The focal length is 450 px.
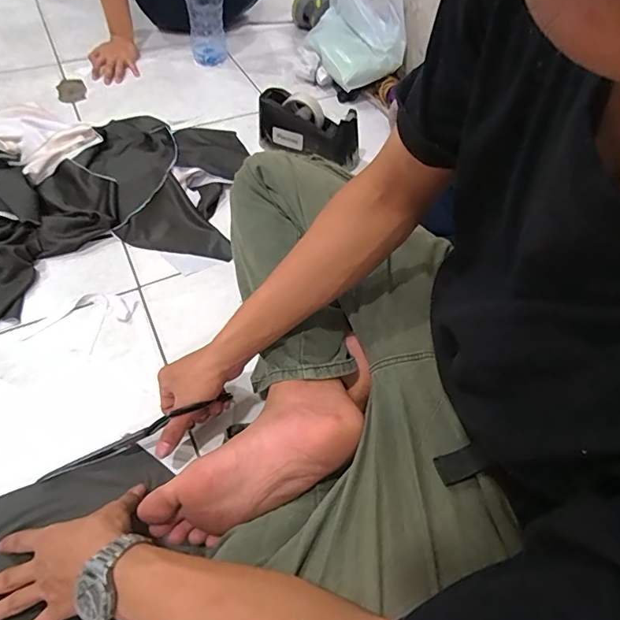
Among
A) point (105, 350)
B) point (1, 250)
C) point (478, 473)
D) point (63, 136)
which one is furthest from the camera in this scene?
point (63, 136)

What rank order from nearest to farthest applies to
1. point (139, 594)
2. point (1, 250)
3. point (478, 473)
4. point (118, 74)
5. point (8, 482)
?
point (139, 594) → point (478, 473) → point (8, 482) → point (1, 250) → point (118, 74)

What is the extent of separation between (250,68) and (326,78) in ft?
0.705

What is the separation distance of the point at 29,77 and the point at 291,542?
47.18 inches

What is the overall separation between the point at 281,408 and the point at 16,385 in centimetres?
37.4

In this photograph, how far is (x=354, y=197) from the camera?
0.449 metres

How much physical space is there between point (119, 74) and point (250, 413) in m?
0.923

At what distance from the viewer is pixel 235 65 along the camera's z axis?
1132 millimetres

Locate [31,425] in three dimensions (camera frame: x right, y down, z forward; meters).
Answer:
(-0.341, 0.142, 0.569)

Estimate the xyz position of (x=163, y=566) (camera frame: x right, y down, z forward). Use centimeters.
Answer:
(-11.4, 20.1, 36.1)

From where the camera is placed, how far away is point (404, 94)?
1.310 ft

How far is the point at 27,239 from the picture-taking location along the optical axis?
725 mm

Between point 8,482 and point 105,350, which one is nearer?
point 8,482

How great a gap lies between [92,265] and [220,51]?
709 millimetres

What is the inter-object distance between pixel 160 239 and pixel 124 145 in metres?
0.200

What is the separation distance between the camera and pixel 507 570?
24.6 centimetres

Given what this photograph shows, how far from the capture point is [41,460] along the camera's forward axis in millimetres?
543

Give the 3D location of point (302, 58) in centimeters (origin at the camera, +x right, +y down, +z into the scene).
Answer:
(-1.8, -59.5, 107.4)

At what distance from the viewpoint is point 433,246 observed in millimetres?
586

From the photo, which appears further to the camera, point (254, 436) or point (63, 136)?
point (63, 136)

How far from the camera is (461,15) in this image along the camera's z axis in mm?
293

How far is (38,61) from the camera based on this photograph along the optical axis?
113.1cm

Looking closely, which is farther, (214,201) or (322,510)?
(214,201)
